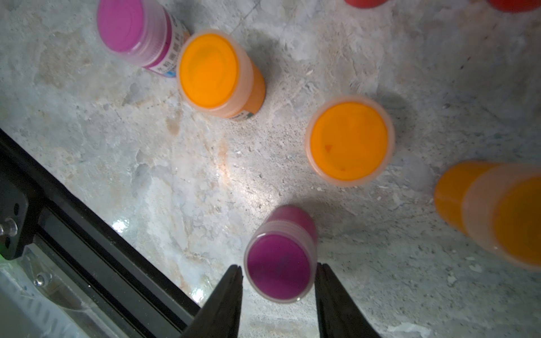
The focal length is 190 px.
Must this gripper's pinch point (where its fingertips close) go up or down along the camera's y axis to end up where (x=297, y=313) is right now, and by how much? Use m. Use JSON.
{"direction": "down", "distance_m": 0.037}

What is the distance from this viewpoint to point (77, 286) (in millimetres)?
161

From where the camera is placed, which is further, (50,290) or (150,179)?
(50,290)

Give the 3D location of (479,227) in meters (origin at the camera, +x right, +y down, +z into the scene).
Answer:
(0.077, 0.021, 0.071)

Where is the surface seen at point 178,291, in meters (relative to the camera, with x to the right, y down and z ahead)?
(-0.072, 0.087, 0.142)

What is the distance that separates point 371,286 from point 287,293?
5.5cm

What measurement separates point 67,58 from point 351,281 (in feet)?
0.812

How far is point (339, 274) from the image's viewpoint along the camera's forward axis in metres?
0.112

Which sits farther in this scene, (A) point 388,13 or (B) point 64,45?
(B) point 64,45

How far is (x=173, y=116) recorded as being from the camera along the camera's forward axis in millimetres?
127

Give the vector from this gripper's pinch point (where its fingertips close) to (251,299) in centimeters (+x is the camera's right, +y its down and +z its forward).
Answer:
(-1.6, 3.3, 3.3)

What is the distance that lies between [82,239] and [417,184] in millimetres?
246

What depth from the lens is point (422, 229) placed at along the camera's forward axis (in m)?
0.100

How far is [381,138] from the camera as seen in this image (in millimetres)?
71

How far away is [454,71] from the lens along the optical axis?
9.0 cm

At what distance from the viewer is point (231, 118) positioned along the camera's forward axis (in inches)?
3.99

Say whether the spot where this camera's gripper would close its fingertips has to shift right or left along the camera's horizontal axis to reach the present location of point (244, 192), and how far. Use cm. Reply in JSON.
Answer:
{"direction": "left", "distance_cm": 2.0}

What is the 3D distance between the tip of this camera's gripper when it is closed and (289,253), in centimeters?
1.8

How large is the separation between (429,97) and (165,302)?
0.689 feet

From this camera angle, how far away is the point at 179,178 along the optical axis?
0.431 feet

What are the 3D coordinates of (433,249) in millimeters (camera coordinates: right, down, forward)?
(84, 41, 100)

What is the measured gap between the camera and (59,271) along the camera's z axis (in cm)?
16.5

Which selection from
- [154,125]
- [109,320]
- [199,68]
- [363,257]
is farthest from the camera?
[109,320]

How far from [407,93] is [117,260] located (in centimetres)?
22.5

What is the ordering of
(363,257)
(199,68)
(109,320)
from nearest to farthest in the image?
(199,68) → (363,257) → (109,320)

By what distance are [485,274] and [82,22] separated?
0.953ft
